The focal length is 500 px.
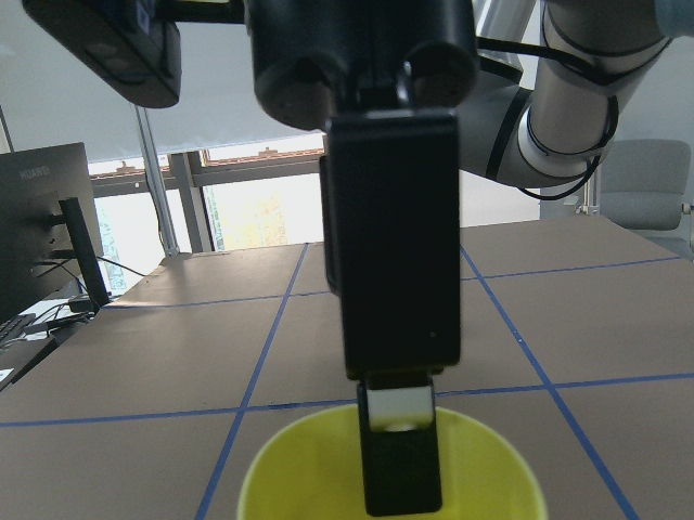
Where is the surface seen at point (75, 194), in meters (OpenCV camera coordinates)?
(-0.668, -0.167, 1.236)

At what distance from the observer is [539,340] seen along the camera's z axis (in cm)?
75.8

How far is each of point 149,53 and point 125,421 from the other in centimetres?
61.3

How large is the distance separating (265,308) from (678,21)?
848 mm

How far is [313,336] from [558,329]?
0.393 metres

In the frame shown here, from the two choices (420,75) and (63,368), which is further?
(63,368)

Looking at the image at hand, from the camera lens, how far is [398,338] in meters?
0.130

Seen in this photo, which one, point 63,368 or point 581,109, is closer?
point 581,109

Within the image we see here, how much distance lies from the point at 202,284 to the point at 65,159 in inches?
17.95

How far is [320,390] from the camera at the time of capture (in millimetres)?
691

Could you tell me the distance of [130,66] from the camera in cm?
17.9

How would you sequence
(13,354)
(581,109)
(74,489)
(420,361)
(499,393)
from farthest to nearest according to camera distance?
(13,354) > (499,393) > (74,489) > (581,109) > (420,361)

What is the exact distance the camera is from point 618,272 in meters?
0.976

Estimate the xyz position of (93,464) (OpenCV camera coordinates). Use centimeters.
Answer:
(-29.8, 23.8, 59.0)

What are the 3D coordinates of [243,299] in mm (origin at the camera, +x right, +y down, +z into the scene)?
(-215, 78, 1046)

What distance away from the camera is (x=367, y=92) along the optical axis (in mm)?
140

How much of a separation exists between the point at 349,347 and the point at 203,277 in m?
1.139

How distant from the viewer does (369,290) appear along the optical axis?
0.125 meters

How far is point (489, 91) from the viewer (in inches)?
18.72

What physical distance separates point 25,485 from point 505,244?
3.392 ft

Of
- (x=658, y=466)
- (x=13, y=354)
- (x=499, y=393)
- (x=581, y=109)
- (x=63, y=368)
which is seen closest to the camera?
(x=581, y=109)

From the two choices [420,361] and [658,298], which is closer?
[420,361]

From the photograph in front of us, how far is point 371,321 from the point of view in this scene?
0.128 meters
